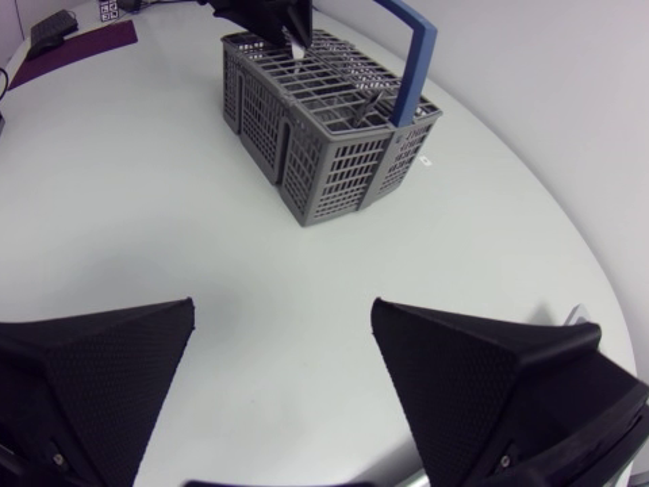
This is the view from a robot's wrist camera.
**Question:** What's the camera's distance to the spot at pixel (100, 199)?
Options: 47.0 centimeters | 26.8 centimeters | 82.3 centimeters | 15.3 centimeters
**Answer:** 26.8 centimeters

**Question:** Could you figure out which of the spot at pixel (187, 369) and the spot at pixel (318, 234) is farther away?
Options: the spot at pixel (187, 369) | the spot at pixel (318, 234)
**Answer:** the spot at pixel (318, 234)

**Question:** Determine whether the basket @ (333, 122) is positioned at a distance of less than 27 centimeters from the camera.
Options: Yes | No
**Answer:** Yes

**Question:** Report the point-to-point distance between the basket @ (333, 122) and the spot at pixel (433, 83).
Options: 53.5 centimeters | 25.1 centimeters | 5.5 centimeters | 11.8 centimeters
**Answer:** 53.5 centimeters

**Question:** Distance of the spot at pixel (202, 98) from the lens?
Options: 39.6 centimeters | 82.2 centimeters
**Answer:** 39.6 centimeters

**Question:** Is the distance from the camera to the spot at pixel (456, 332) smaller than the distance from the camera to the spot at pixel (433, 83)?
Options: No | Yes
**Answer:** Yes

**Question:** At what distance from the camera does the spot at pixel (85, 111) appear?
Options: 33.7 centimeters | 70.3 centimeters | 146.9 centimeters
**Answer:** 33.7 centimeters

